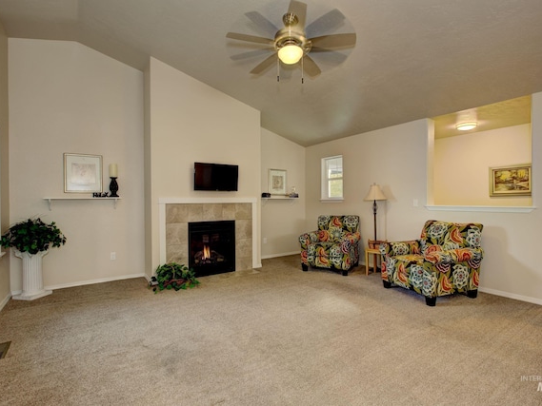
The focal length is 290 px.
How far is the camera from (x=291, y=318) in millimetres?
3015

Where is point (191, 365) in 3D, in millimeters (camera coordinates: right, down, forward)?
(-590, 1221, 2178)

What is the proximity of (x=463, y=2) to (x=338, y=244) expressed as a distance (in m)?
3.49

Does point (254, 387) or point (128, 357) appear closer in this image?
point (254, 387)

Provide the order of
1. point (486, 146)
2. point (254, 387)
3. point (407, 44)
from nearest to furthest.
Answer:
point (254, 387), point (407, 44), point (486, 146)

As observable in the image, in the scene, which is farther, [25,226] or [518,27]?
[25,226]

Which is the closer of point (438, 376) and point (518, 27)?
point (438, 376)

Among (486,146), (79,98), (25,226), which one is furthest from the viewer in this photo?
(486,146)

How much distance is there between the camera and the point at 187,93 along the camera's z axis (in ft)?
15.0

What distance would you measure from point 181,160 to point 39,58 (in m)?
2.30

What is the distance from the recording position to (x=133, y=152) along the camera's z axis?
184 inches

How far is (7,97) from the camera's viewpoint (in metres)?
3.85

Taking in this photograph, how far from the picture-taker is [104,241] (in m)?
4.49

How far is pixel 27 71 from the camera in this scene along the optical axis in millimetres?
4005

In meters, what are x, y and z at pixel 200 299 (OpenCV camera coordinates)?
(-0.88, 1.21, 3.65)

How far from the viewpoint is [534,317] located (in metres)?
2.97

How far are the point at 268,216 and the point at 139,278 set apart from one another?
271 cm

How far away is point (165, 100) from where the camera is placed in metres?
4.38

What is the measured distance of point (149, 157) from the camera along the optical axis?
14.4 feet

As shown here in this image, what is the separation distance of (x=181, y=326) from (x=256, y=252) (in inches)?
99.0

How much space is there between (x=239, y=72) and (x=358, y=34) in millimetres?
1827

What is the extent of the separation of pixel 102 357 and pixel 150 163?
2.74 m

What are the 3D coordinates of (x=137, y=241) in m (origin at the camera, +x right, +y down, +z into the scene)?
(-2.16, 0.62, 4.74)
